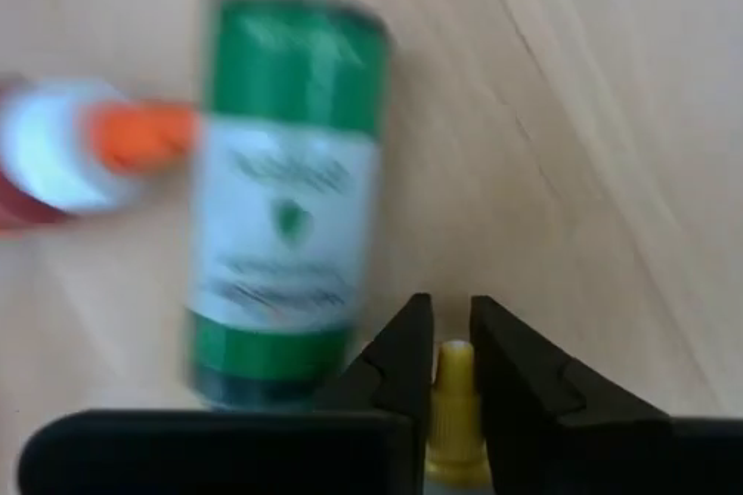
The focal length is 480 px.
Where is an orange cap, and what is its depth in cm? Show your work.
Position in the image: (142, 132)
Endpoints: (142, 102), (142, 172)
Size in pixels = 172 − 102 = 70 px
Actual size ≈ 1.5 cm
Distance from the camera = focal length × actual size / size in pixels = 480 × 1.5 / 70 = 10.3 cm
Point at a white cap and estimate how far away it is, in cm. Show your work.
Position in the image: (40, 148)
Endpoints: (48, 80), (77, 212)
Size in pixels = √((77 − 48)² + (212 − 80)²) = 135 px
Actual size ≈ 2.9 cm
Distance from the camera = focal length × actual size / size in pixels = 480 × 2.9 / 135 = 10.3 cm
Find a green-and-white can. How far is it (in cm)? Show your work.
Position in the image: (287, 154)
Endpoints: (195, 193), (372, 208)
Size in pixels = √((372 − 195)² + (208 − 193)²) = 178 px
Actual size ≈ 3.4 cm
Distance from the camera = focal length × actual size / size in pixels = 480 × 3.4 / 178 = 9.2 cm
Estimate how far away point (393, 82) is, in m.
0.109
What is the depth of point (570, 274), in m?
0.107
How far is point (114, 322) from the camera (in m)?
0.136
